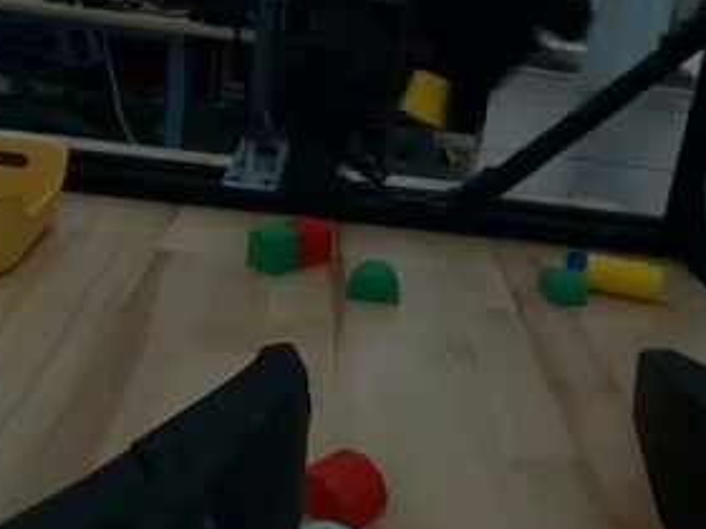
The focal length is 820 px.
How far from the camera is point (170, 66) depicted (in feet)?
10.412

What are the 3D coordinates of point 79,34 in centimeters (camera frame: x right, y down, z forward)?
(-110.4, -93.7, 337.0)

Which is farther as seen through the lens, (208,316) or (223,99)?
(223,99)

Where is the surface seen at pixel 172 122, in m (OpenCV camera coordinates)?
(-0.690, -0.551, 3.196)

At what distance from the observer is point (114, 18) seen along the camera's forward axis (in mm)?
2797

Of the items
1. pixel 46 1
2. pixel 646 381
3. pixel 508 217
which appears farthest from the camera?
pixel 46 1

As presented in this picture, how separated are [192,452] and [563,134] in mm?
723

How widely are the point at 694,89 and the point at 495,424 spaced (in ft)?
1.598

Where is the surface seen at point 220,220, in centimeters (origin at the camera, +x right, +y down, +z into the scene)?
(-11.5, -3.9, 72.5)

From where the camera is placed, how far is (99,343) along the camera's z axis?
1.633 feet

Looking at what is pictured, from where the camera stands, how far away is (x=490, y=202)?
0.790 m

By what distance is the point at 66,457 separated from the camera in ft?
1.290

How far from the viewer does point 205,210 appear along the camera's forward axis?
29.47 inches

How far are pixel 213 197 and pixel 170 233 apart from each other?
0.086 metres

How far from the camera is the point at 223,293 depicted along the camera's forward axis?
0.582 meters

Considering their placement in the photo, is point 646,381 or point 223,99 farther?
point 223,99

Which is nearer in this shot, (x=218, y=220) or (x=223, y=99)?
(x=218, y=220)

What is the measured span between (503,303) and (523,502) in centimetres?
24.6

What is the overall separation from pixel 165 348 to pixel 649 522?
289 mm

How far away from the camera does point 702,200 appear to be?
2.505ft

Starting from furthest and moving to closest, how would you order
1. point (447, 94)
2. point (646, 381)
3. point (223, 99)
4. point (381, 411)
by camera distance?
point (223, 99), point (447, 94), point (381, 411), point (646, 381)

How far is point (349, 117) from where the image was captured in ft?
2.403

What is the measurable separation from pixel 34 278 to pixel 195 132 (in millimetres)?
2870
